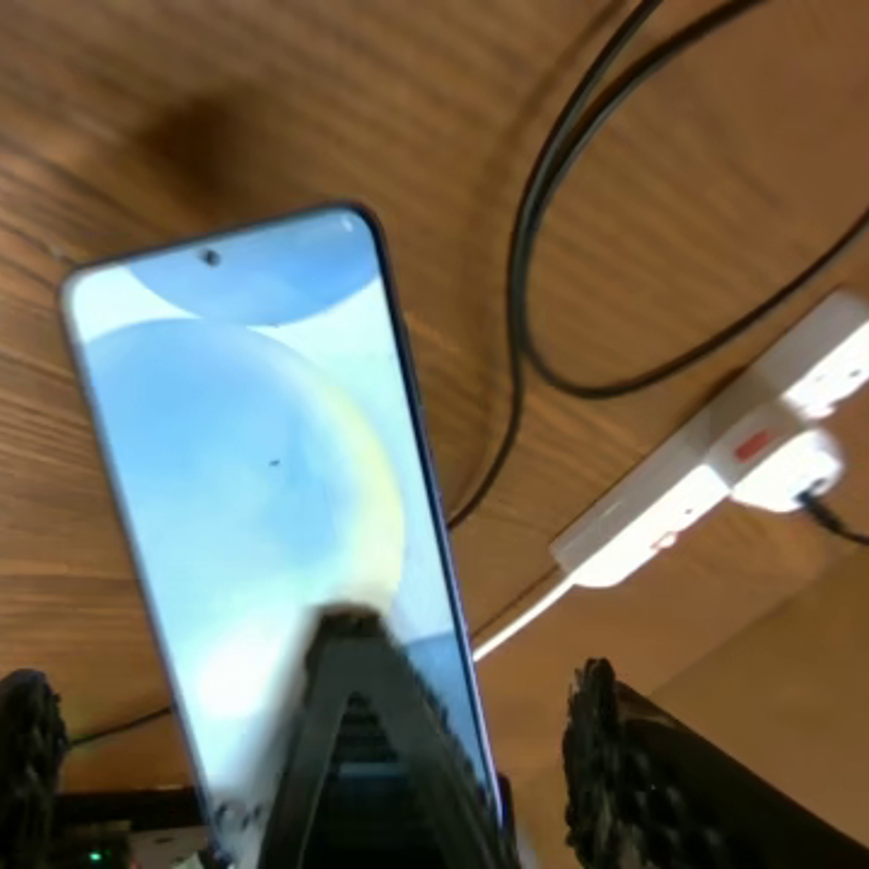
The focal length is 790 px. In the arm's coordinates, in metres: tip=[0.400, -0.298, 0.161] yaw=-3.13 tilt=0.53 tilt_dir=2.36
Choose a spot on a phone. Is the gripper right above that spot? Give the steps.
Phone: pixel (235, 329)
Spot straight below the gripper: (77, 120)
Offset right in the image ≈ 0.019 m
Offset up in the image ≈ -0.019 m
Image right, in the arm's axes = (cos(yaw), sin(yaw)) = (cos(-3.13), sin(-3.13)) = (-1.000, -0.012)
Image up, in the arm's axes = (-sin(yaw), cos(yaw)) = (0.012, -1.000)
Move = offset right * image right + offset up * image up = 0.019 * (-1.000, -0.012) + (-0.019) * (0.012, -1.000) = (-0.019, 0.019) m
New position = tip + move = (0.400, -0.298) + (-0.019, 0.019) = (0.381, -0.279) m
Distance to move = sqrt((-0.019)^2 + 0.019^2) = 0.027 m
Lined up (within 0.02 m)? 0.027 >= 0.02, so no
